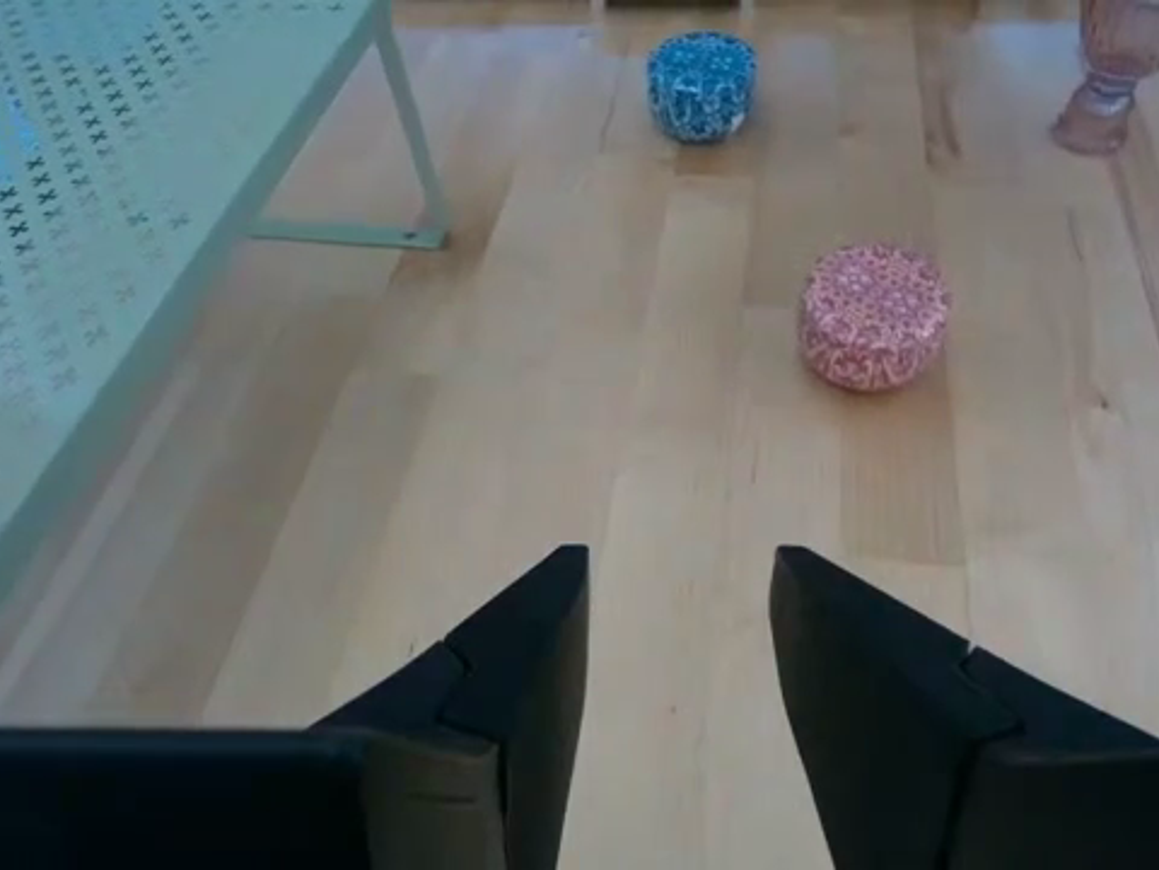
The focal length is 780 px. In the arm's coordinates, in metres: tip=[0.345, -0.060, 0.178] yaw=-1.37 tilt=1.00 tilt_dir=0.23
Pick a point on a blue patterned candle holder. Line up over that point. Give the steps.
Blue patterned candle holder: pixel (703, 61)
Going straight down, the gripper lands at: (672, 842)
Error right in the image ≈ 0.040 m
Error up in the image ≈ 0.396 m
Image right, in the arm's axes = (cos(yaw), sin(yaw)) = (cos(-1.37), sin(-1.37)) = (0.199, -0.980)
Image up, in the arm's axes = (-sin(yaw), cos(yaw)) = (0.980, 0.199)
Move = error right × image right + error up × image up = 0.040 × (0.199, -0.980) + 0.396 × (0.980, 0.199) = (0.396, 0.040) m
New position = tip + move = (0.345, -0.060) + (0.396, 0.040) = (0.741, -0.020) m
Length of the move = √(0.396² + 0.040²) = 0.398 m
Already lined up (within 0.02 m)? 0.398 ≥ 0.02, so no
